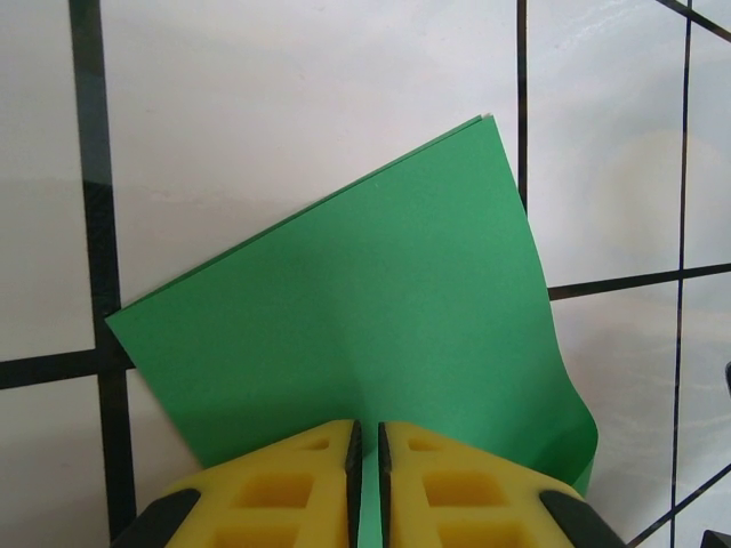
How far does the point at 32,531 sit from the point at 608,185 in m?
0.17

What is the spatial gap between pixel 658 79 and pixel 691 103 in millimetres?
28

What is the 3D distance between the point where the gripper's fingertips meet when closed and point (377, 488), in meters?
0.01

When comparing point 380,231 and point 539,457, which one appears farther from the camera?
point 539,457

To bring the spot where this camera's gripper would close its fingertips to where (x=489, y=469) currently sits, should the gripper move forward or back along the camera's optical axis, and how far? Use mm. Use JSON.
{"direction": "back", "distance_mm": 24}

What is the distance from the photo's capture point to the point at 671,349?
178mm

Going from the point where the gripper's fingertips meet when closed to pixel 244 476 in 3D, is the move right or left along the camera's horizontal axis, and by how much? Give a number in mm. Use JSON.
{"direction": "left", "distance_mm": 20}

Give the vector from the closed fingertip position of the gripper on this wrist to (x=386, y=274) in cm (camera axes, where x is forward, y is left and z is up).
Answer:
(0.3, -0.4, 3.5)

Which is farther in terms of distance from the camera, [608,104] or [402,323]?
[608,104]

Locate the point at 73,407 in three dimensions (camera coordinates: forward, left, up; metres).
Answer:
(0.067, 0.044, -0.020)

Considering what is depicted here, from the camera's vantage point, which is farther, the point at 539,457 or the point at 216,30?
the point at 539,457

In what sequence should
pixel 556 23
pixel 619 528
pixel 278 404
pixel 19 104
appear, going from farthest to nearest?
pixel 619 528 → pixel 556 23 → pixel 278 404 → pixel 19 104

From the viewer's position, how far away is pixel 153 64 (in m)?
0.07

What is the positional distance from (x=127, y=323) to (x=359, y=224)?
4.6 cm

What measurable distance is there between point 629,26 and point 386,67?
0.348 feet

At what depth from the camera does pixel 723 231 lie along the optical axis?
20.1cm

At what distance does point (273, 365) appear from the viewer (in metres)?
0.08

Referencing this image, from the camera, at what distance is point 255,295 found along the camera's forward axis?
0.08 meters

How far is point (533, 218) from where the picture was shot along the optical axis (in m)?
0.12

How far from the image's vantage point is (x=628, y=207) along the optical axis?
0.504ft

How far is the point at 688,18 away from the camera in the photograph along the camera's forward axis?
0.560ft

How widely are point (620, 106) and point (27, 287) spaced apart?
0.549ft

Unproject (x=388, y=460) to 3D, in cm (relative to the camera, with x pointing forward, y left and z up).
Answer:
(7.4, -0.4, -3.0)

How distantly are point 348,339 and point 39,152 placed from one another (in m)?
0.06

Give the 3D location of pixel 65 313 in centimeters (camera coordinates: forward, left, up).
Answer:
(6.6, 4.4, -0.5)

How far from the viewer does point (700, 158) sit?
184mm

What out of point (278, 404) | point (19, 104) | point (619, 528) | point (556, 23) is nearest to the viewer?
point (19, 104)
